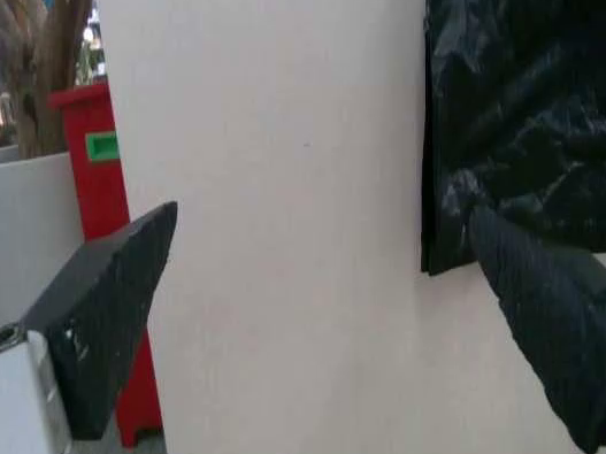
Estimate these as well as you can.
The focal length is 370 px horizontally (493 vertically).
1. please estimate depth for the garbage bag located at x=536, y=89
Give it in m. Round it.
0.46 m
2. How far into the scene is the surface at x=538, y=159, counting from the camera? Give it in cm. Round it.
48 cm
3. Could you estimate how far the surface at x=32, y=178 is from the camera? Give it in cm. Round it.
71 cm
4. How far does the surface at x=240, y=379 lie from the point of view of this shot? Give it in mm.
601 mm
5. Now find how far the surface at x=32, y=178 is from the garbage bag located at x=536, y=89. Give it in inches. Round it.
34 in
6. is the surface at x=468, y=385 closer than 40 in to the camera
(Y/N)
Y
